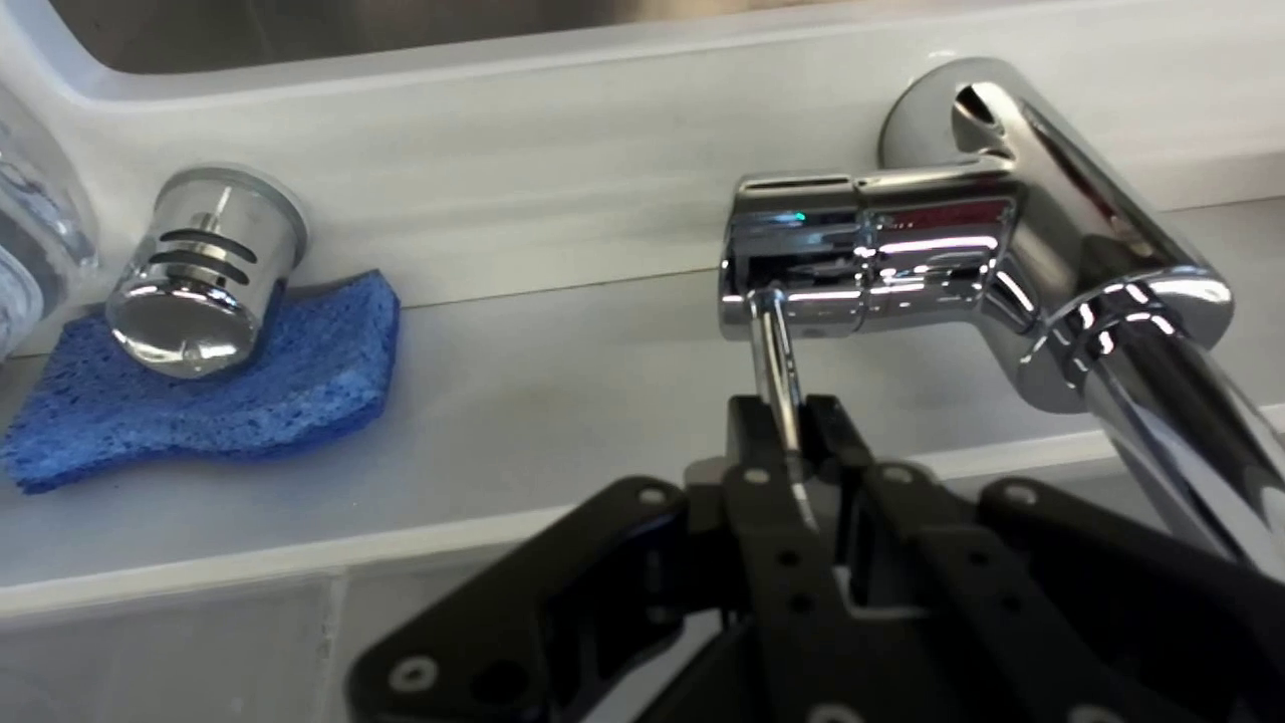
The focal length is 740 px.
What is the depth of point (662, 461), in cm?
23.4
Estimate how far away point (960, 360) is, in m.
0.253
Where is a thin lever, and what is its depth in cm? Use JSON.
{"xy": [772, 345], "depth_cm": 18.9}
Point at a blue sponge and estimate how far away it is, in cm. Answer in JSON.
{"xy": [332, 351], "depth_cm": 23.8}
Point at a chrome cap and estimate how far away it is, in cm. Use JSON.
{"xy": [187, 311], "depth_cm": 20.8}
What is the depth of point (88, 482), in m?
0.235
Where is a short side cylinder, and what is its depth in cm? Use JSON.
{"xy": [853, 257], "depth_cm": 20.1}
